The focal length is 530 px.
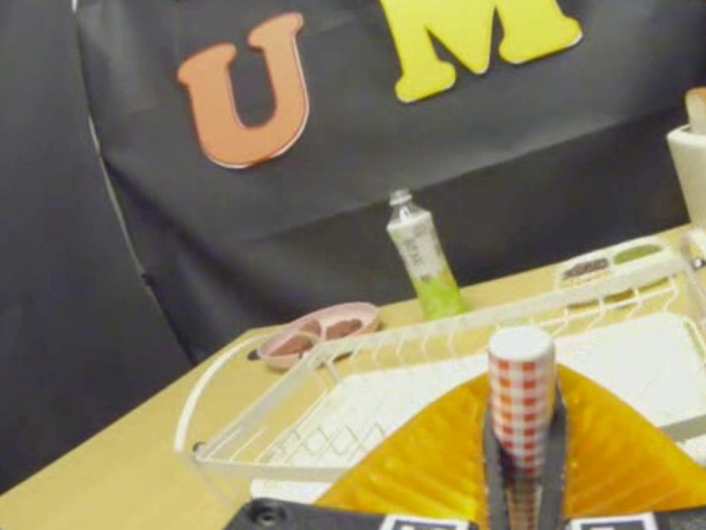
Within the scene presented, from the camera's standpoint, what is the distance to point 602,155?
78.3cm

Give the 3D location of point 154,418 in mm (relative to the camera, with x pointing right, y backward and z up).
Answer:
(-326, -738, -278)

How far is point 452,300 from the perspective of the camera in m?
0.683

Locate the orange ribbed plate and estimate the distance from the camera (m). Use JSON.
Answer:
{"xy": [612, 455], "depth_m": 0.093}

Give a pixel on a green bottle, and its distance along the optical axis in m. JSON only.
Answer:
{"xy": [421, 255], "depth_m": 0.670}

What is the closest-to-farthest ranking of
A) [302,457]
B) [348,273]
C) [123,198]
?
[302,457] < [348,273] < [123,198]

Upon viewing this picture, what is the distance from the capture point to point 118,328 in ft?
3.555

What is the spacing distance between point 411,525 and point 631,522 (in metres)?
0.035

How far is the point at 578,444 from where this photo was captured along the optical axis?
0.327ft

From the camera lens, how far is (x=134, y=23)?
3.543 ft

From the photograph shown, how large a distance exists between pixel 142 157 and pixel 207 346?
1.655 ft

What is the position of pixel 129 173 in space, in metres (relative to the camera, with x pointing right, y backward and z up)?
(-0.533, -1.126, 0.203)

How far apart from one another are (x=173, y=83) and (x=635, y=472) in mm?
1193

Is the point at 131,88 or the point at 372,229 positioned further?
the point at 131,88

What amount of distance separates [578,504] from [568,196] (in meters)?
0.833

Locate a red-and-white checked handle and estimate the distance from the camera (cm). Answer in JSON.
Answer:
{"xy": [522, 390], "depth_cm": 10.1}

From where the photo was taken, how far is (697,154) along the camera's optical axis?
494mm

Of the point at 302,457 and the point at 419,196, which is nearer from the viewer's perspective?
the point at 302,457

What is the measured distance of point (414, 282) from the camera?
0.696 m

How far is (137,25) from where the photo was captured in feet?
3.524

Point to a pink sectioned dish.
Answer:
(315, 331)
